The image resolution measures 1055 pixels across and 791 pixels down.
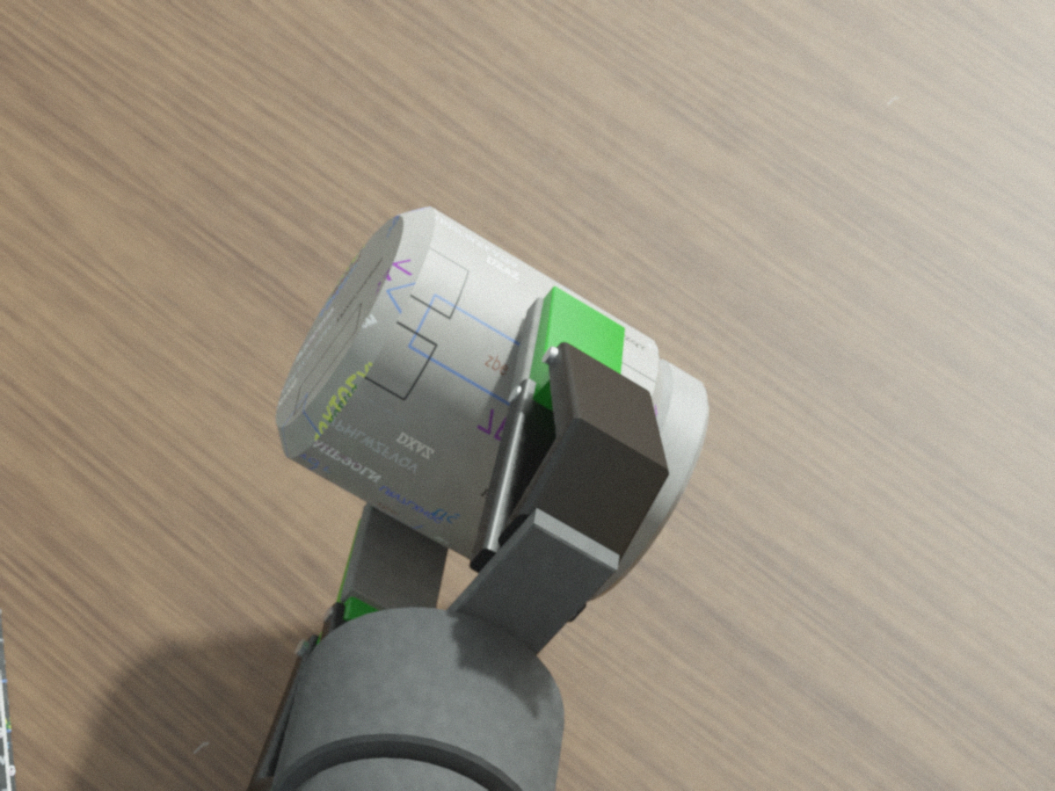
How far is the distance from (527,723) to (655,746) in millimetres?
159

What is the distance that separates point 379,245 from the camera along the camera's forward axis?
2.287ft

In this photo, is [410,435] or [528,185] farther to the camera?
[528,185]

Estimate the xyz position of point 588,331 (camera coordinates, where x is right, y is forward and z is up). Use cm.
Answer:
(1.5, 66.1, 1.6)

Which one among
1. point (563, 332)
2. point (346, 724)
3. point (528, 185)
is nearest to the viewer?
point (346, 724)

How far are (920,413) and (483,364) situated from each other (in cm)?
19.1

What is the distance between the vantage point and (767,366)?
31.93 inches

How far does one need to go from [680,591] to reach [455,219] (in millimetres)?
153

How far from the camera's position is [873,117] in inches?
34.27

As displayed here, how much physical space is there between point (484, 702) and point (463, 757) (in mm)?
17

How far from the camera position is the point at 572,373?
609mm

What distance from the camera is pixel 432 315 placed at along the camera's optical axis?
662 millimetres

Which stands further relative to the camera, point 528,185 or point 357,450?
point 528,185

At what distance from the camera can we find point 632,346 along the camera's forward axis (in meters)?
0.692

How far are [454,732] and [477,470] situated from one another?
0.118 meters

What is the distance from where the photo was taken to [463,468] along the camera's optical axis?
67.0cm

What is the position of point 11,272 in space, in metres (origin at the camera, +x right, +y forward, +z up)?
(-0.163, 0.824, 0.039)

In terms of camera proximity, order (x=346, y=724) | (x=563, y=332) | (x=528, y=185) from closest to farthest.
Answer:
(x=346, y=724), (x=563, y=332), (x=528, y=185)

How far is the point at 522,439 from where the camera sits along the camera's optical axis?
0.620 metres

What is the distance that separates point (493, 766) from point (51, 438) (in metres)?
0.271

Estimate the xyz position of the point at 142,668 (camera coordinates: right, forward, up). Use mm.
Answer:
(-110, 745, -78)

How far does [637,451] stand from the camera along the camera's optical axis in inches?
23.18
